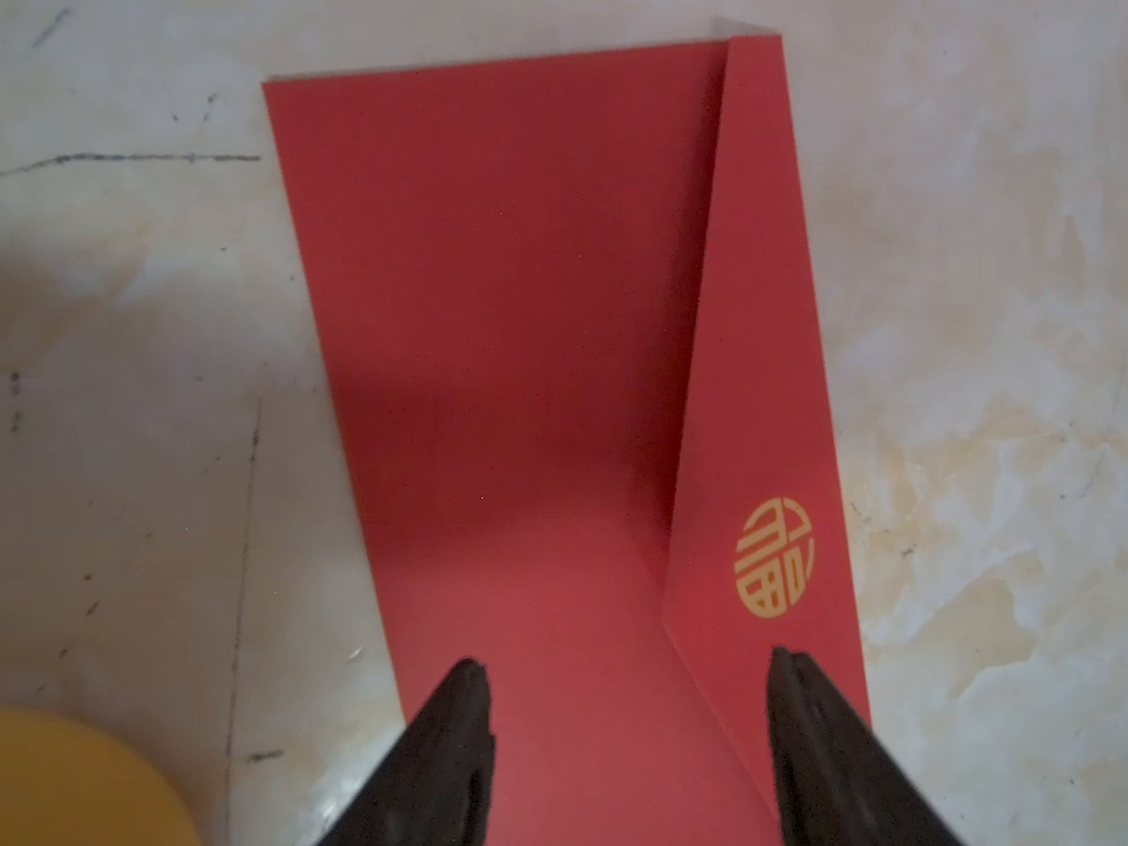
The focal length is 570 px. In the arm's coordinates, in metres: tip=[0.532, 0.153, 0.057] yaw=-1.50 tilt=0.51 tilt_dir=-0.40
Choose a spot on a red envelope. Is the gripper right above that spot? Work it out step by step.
Red envelope: pixel (551, 232)
Spot straight below the gripper: (594, 594)
Offset right in the image ≈ -0.010 m
Offset up in the image ≈ 0.078 m
Image right, in the arm's axes = (cos(yaw), sin(yaw)) = (cos(-1.50), sin(-1.50)) = (0.071, -0.997)
Image up, in the arm's axes = (-sin(yaw), cos(yaw)) = (0.997, 0.071)
Move = offset right × image right + offset up × image up = -0.010 × (0.071, -0.997) + 0.078 × (0.997, 0.071) = (0.077, 0.016) m
New position = tip + move = (0.532, 0.153) + (0.077, 0.016) = (0.609, 0.169) m
Length of the move = √(0.077² + 0.016²) = 0.079 m
Lined up (within 0.02 m)? 0.079 ≥ 0.02, so no
